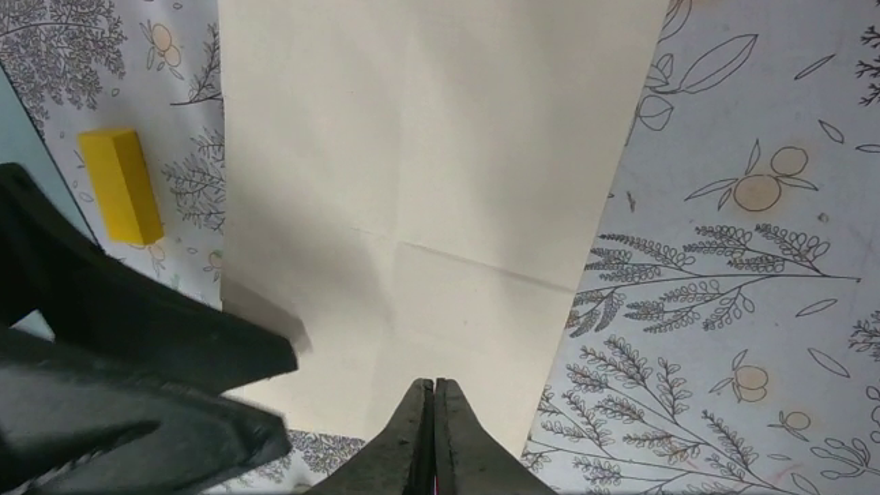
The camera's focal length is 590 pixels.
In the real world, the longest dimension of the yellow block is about 5 centimeters.
